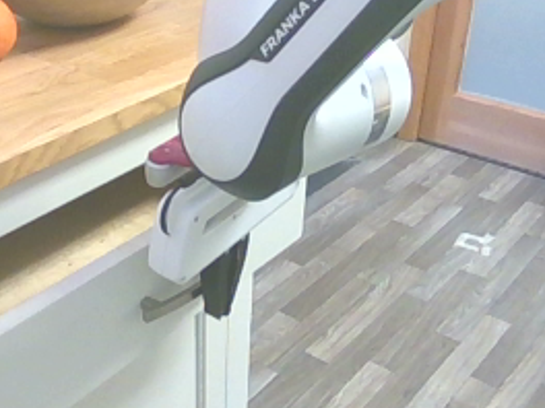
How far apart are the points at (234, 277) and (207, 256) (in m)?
0.089
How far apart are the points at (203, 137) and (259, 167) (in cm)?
4.6
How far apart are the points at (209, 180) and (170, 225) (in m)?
0.055
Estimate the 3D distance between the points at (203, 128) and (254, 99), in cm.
4.8
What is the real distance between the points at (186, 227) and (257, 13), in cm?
17.5
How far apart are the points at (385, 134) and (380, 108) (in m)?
0.033
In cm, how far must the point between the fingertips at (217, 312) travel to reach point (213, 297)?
2.9
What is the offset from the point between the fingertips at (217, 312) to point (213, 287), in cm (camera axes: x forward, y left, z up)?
-3.2, 0.6, 2.8
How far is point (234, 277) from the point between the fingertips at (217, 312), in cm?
4.8
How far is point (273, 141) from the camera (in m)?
0.502
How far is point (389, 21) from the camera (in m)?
0.440
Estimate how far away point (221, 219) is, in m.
0.686
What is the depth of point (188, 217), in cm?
63.9
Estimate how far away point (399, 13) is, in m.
0.435
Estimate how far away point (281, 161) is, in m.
0.505
